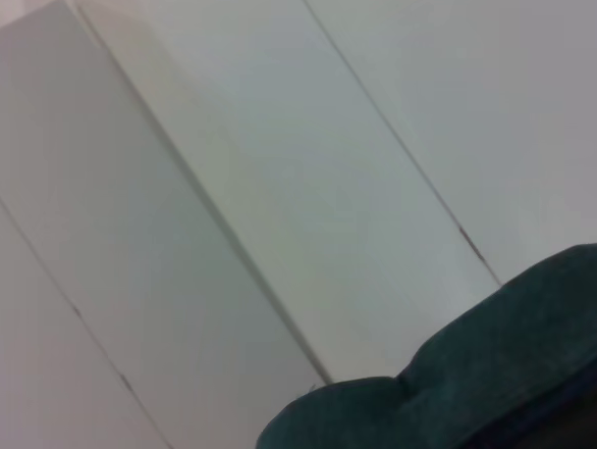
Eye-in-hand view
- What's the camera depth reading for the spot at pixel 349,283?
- 3.1 feet.
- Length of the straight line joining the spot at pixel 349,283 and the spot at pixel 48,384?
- 2.5 feet.
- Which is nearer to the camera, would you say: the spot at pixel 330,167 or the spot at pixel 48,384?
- The spot at pixel 330,167.
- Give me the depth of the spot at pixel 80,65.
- 4.7 feet.
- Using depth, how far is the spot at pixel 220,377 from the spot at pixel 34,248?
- 1.6 feet.
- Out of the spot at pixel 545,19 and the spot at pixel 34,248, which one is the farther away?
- The spot at pixel 34,248.
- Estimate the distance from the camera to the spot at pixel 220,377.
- 4.4 feet.
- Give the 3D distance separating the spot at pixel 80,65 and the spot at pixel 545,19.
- 4.0 feet.
